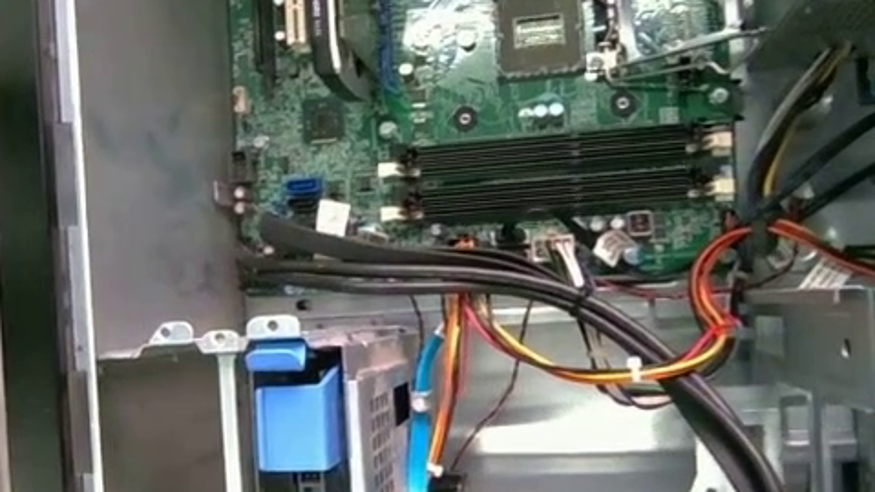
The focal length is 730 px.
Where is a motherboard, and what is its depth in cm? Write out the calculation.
Pixel: (470, 57)
Edges: (232, 72), (726, 72)
Apparent size = 726 − 232 = 494 px
True size ≈ 24.1 cm
Depth = focal length × true size ÷ apparent size = 730 × 24.1 ÷ 494 = 35.6 cm
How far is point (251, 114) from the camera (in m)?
0.368
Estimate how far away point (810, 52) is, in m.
0.315
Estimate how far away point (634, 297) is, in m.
0.341
